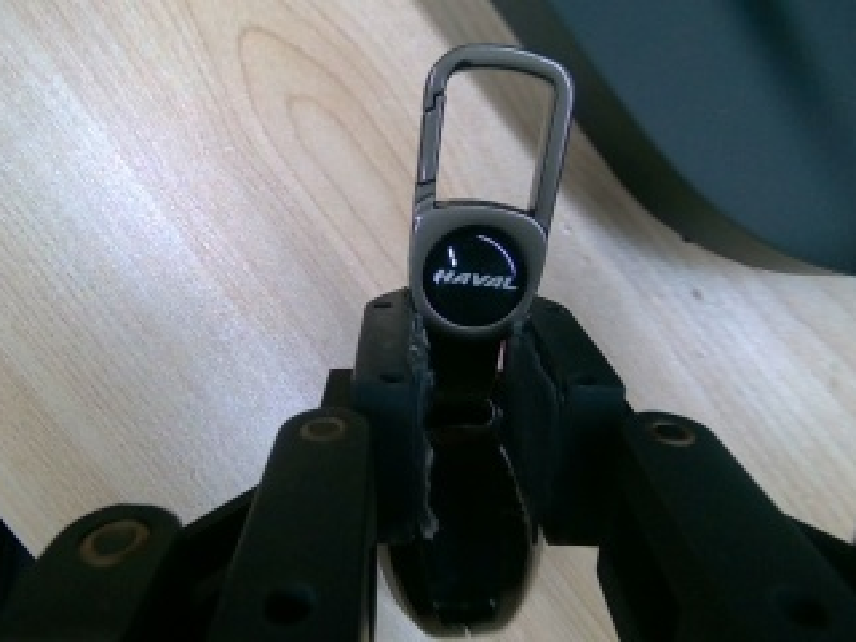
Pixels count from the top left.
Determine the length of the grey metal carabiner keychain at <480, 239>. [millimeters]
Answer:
41 millimeters.
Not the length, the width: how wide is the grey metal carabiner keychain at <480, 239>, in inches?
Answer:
Close to 0.8 inches.
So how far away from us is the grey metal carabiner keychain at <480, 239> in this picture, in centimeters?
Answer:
8.4 centimeters.
